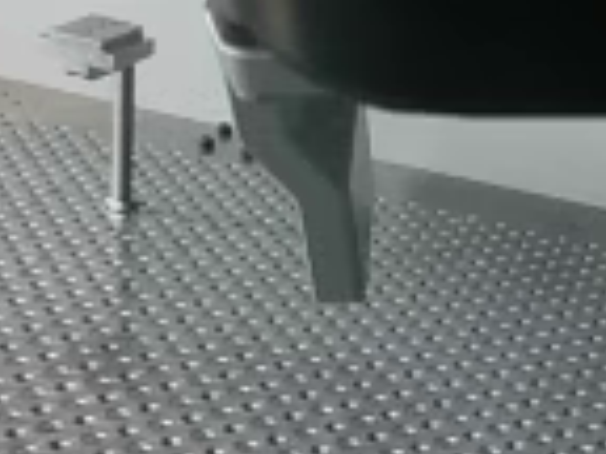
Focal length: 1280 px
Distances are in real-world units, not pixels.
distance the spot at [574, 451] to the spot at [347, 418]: 10.5 cm
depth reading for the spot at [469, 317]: 68.4 cm
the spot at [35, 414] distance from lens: 57.6 cm
